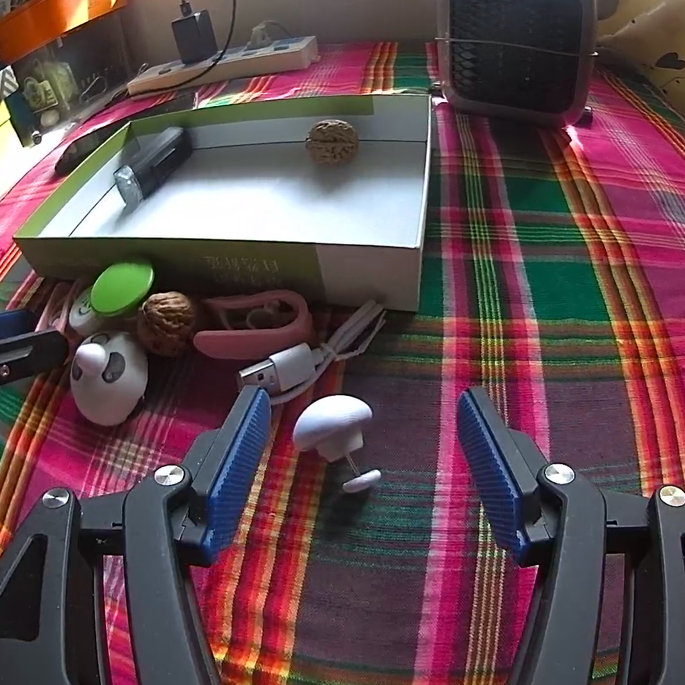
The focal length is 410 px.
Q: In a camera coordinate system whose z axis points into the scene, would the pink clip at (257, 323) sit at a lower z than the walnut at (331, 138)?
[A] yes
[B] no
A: [A]
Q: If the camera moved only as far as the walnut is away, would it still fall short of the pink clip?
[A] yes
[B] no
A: [B]
